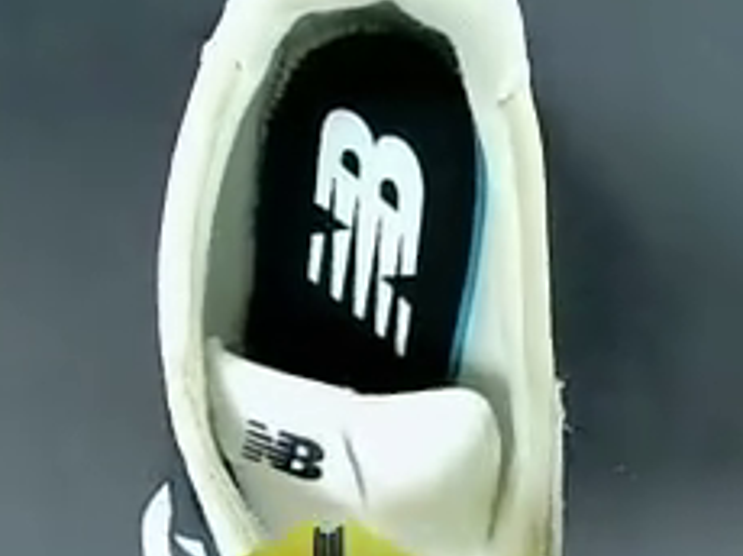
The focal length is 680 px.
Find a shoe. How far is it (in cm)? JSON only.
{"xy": [356, 295], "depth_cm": 17.0}
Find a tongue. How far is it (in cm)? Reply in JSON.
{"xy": [405, 467], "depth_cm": 11.7}
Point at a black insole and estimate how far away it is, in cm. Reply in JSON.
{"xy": [369, 192], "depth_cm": 16.4}
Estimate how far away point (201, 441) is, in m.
0.12
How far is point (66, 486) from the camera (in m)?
0.21
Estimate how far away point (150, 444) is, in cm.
21.3
